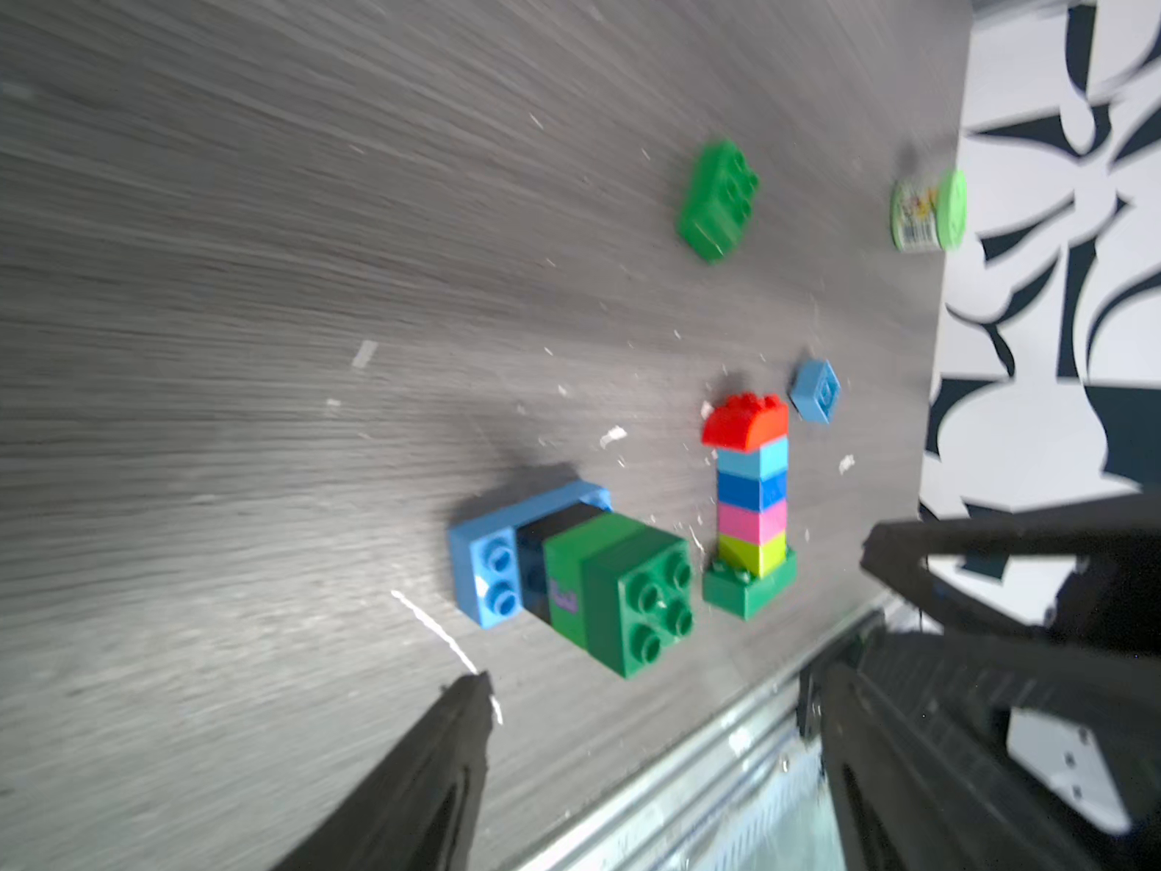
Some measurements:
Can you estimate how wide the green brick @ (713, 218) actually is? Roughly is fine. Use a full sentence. The green brick @ (713, 218) is approximately 3 centimeters in width.
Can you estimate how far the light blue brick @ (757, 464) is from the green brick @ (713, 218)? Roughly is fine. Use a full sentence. As the crow flies, the green brick @ (713, 218) to the light blue brick @ (757, 464) is 13 centimeters.
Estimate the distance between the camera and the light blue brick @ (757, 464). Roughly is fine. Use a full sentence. The camera sees the light blue brick @ (757, 464) at a depth of 28 centimeters.
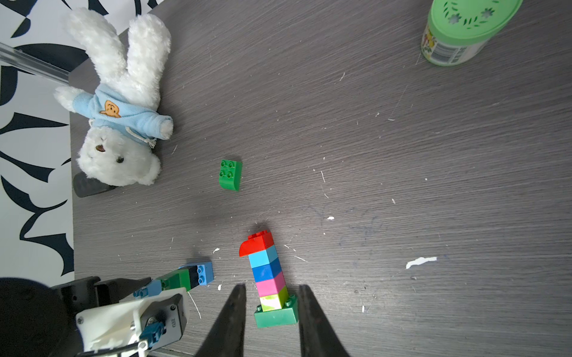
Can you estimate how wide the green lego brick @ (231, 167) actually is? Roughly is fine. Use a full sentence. The green lego brick @ (231, 167) is approximately 4 centimeters in width.
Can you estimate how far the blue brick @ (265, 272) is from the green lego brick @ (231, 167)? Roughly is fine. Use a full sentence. As the crow flies, the green lego brick @ (231, 167) to the blue brick @ (265, 272) is 16 centimeters.
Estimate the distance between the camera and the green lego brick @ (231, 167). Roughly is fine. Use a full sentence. The camera sees the green lego brick @ (231, 167) at a depth of 34 centimeters.
